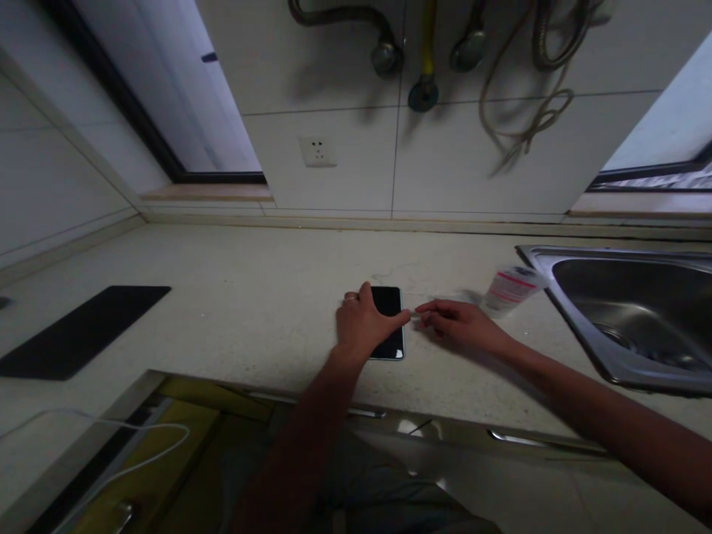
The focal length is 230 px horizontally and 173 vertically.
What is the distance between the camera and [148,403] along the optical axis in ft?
1.26

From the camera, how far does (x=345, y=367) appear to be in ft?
1.03

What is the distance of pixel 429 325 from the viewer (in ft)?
1.19

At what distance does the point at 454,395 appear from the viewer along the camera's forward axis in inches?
12.13

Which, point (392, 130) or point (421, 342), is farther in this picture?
point (392, 130)

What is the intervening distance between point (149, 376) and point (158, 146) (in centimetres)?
100.3

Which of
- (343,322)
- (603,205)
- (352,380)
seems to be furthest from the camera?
(603,205)

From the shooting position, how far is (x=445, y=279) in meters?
0.51

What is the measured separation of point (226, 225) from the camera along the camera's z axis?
2.773ft

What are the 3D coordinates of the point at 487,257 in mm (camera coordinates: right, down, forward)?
(326, -32, 572)

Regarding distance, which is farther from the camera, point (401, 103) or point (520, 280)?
point (401, 103)

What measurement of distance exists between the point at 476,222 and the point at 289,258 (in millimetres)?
542

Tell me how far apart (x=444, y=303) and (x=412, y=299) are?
121 millimetres

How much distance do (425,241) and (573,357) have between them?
43.9cm

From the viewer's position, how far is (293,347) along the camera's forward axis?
386 millimetres

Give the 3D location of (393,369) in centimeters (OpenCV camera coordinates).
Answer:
(5.6, 20.4, 34.4)

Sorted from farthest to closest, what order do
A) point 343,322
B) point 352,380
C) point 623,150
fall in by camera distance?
1. point 623,150
2. point 343,322
3. point 352,380

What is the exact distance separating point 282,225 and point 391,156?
1.436ft

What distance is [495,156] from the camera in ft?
1.70

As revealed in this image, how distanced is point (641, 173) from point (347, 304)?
73.1cm

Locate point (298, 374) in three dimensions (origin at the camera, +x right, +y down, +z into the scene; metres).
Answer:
(-0.085, 0.214, 0.345)

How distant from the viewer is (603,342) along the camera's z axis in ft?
1.21

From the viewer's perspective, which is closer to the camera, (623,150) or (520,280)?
(520,280)
